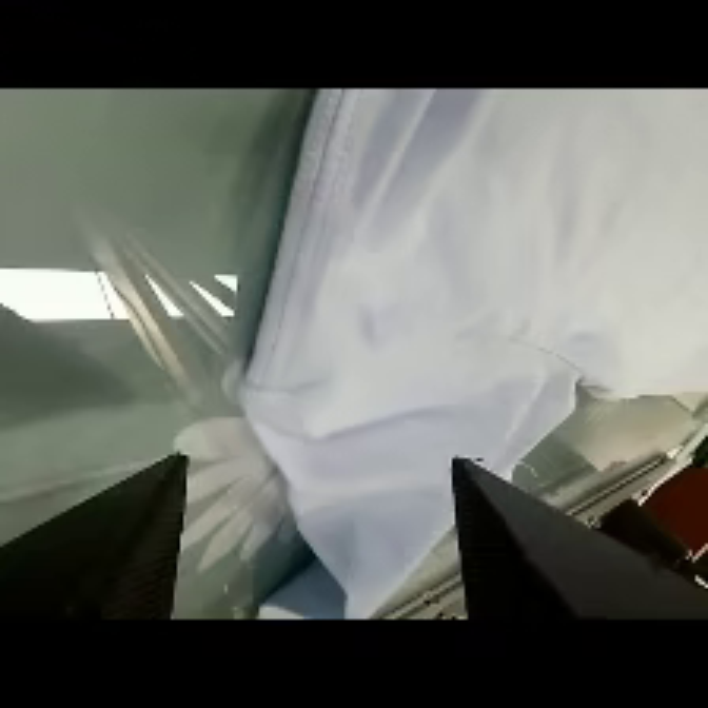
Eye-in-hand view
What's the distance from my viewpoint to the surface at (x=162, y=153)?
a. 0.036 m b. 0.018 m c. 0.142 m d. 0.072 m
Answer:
c
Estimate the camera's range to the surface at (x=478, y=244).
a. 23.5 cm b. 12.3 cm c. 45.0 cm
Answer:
a
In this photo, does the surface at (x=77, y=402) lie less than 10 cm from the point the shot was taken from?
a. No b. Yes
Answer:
a
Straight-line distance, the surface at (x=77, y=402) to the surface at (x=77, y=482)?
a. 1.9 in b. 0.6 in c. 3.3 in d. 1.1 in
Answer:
d
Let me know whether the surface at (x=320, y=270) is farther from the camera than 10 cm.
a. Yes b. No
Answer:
a
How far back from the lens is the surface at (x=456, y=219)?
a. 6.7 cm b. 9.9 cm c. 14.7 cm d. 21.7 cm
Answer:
d
